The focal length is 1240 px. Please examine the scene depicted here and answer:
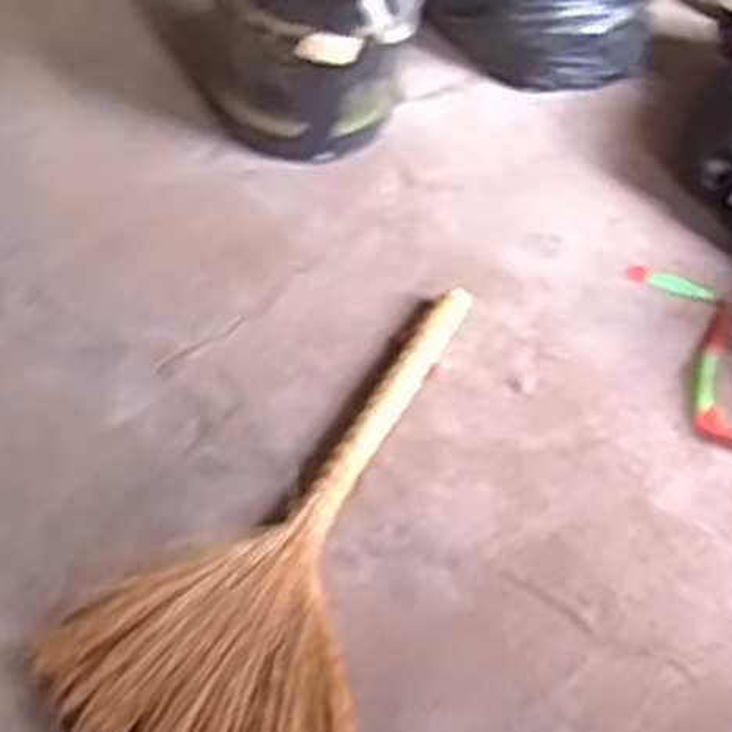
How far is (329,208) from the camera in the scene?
1.74 meters

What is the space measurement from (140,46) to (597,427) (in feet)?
3.10

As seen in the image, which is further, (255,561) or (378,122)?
(378,122)

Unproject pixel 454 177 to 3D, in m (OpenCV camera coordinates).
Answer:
(0.130, -0.282, 1.858)

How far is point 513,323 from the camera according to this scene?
5.445ft

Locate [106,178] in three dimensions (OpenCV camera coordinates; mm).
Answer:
(-363, -262, 1698)

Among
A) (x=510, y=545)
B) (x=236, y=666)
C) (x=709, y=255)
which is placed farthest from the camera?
(x=709, y=255)

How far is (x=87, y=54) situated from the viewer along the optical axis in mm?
1949

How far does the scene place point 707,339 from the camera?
5.535 feet

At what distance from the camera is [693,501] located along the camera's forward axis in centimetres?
152.7

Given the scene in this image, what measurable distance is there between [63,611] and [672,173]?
3.496 feet

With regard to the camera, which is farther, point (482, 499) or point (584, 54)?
point (584, 54)

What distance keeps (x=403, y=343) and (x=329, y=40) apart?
15.93 inches

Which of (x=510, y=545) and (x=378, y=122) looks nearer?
(x=510, y=545)

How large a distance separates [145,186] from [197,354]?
0.950 ft

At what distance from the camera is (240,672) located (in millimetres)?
1275

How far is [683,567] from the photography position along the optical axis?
4.848ft

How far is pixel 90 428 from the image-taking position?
147.8 centimetres

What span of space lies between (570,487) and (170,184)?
2.230 feet

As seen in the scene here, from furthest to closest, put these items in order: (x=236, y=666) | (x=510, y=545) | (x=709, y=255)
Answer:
(x=709, y=255), (x=510, y=545), (x=236, y=666)

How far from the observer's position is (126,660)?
4.164 feet

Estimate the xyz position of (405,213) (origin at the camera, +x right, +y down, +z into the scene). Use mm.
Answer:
(55, -220, 1789)

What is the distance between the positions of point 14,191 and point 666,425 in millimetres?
911
